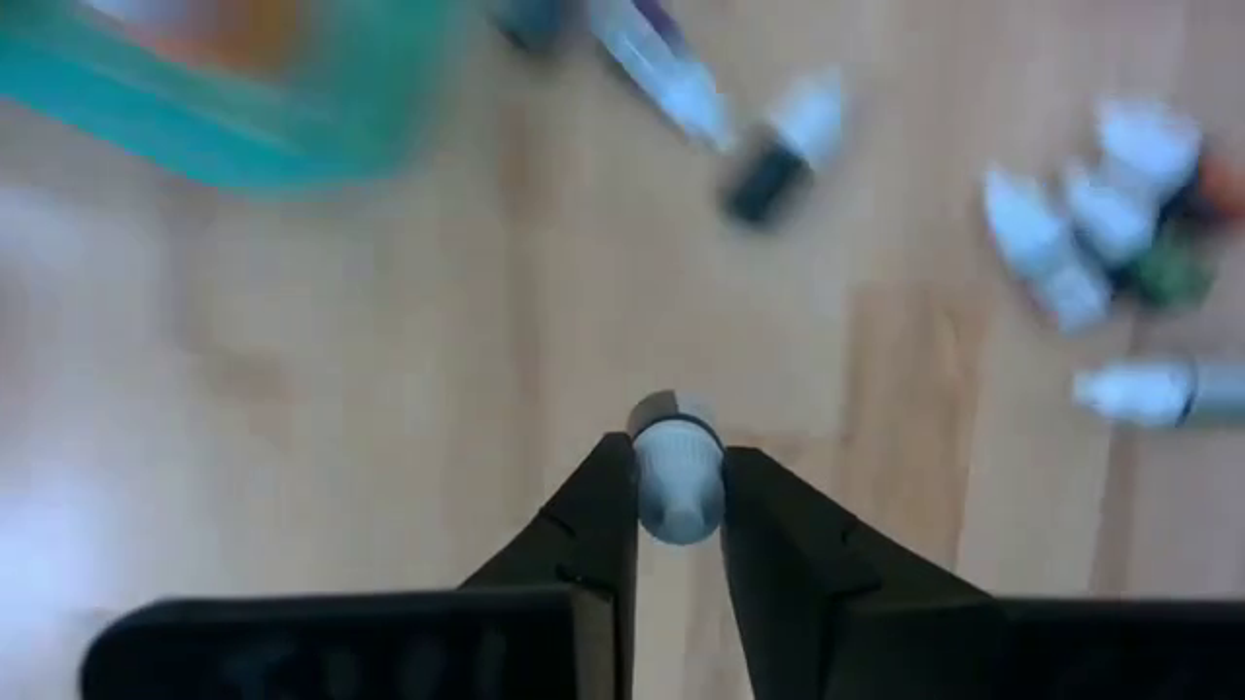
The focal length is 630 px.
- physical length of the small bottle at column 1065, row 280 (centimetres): 5.2
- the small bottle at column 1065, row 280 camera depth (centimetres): 17.5
